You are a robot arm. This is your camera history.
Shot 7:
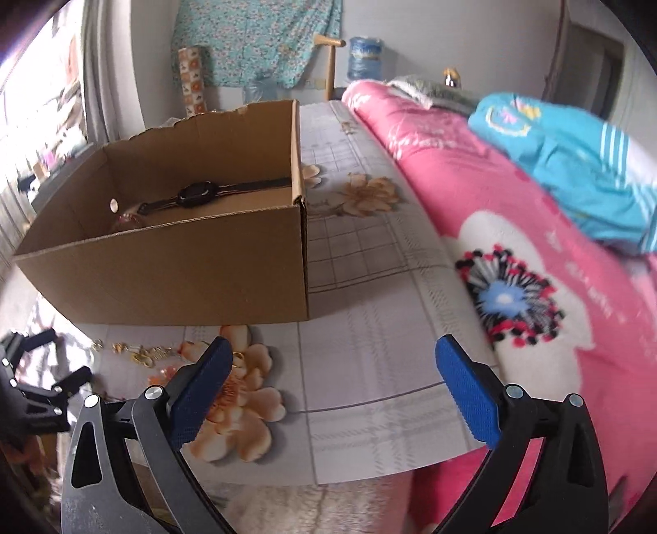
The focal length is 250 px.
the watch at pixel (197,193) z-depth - 0.27 metres
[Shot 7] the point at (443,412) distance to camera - 0.12 metres
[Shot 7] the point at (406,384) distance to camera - 0.14 metres
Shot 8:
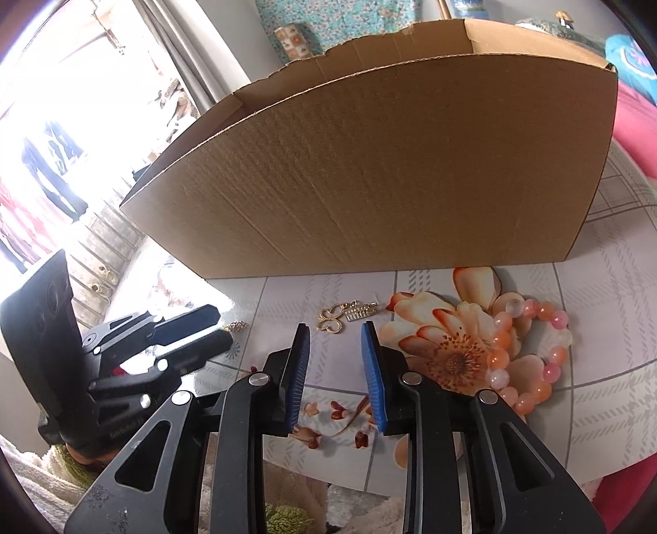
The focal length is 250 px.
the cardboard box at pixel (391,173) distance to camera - 0.08 metres
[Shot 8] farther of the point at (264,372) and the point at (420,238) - The point at (420,238)
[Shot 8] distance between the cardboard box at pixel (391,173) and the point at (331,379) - 0.10 metres
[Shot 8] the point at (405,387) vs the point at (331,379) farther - The point at (331,379)
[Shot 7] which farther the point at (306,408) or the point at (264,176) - The point at (264,176)
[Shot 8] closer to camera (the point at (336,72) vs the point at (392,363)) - The point at (392,363)
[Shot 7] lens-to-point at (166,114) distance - 1.35 metres
